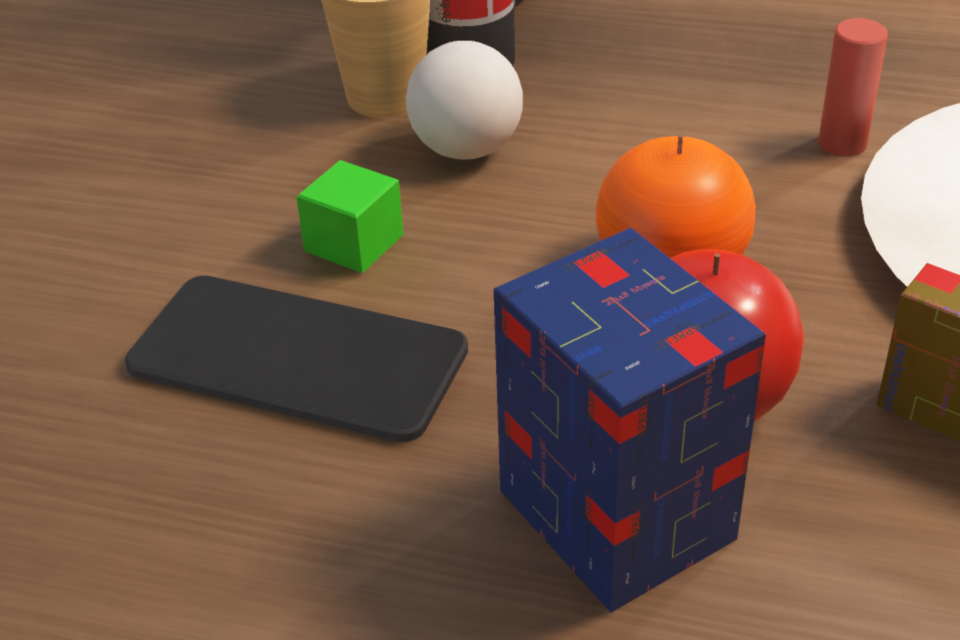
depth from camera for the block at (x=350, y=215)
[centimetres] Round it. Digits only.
69
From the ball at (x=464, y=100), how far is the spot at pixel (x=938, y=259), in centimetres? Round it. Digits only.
26
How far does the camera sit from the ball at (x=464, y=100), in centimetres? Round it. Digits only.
74
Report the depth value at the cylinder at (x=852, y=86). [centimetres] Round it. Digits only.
75
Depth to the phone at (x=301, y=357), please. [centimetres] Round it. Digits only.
65
